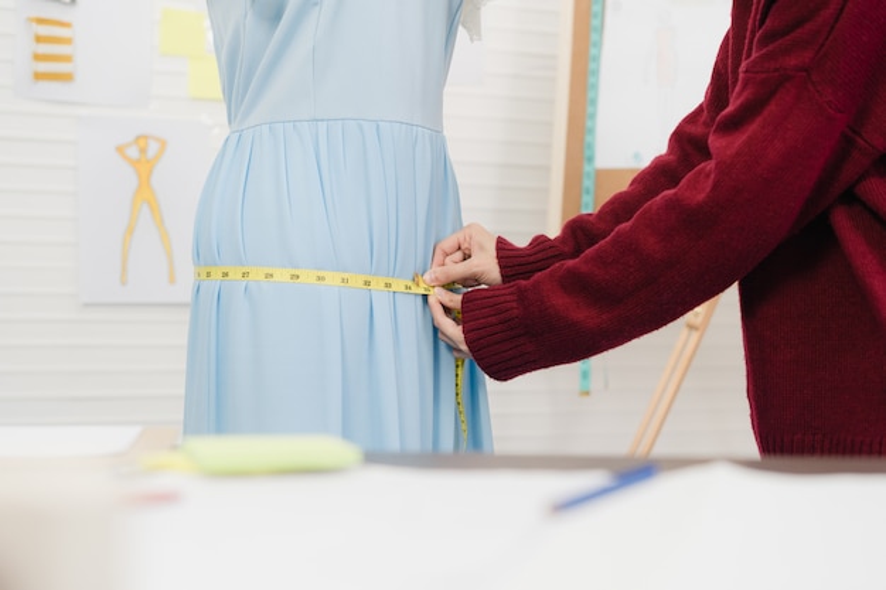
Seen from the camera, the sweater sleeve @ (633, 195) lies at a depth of 5.0 feet.
